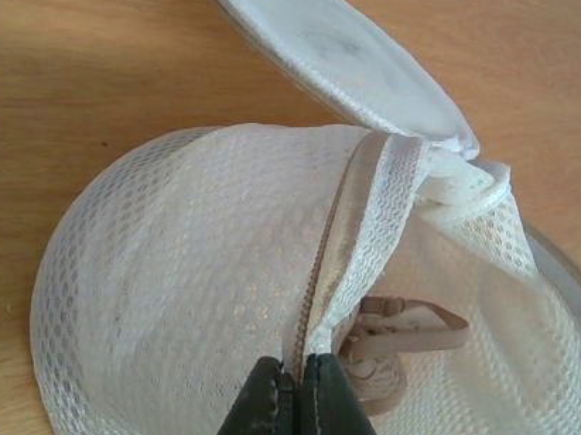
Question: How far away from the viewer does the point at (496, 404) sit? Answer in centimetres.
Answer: 17.5 cm

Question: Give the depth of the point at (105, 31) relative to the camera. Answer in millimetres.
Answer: 235 mm

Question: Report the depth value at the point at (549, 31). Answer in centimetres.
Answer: 56.1 cm

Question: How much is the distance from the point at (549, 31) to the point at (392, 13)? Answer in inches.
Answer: 10.8 in

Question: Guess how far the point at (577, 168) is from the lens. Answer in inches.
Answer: 21.1 in

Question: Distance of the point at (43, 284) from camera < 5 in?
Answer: no

